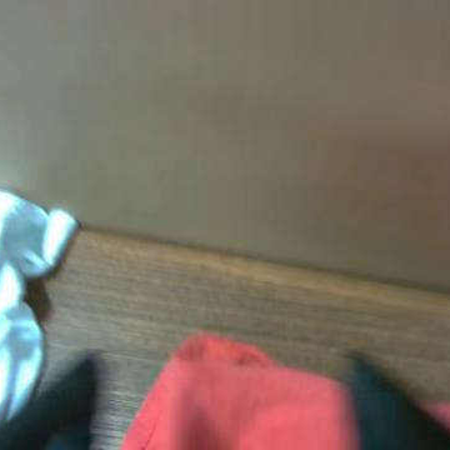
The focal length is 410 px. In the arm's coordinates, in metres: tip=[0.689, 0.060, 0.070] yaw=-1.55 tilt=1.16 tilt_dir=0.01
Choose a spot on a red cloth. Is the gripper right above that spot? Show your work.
Red cloth: pixel (231, 401)
Spot straight below the gripper: (220, 437)
Offset right in the image ≈ 0.004 m
Offset up in the image ≈ 0.013 m
Image right, in the arm's axes = (cos(yaw), sin(yaw)) = (cos(-1.55), sin(-1.55)) = (0.021, -1.000)
Image up, in the arm's axes = (-sin(yaw), cos(yaw)) = (1.000, 0.021)
Move = offset right × image right + offset up × image up = 0.004 × (0.021, -1.000) + 0.013 × (1.000, 0.021) = (0.013, -0.004) m
Target = tip + move = (0.689, 0.060) + (0.013, -0.004) = (0.702, 0.056) m
Distance to move = √(0.013² + (-0.004)²) = 0.014 m
Lined up (within 0.02 m)? 0.014 < 0.02, so yes
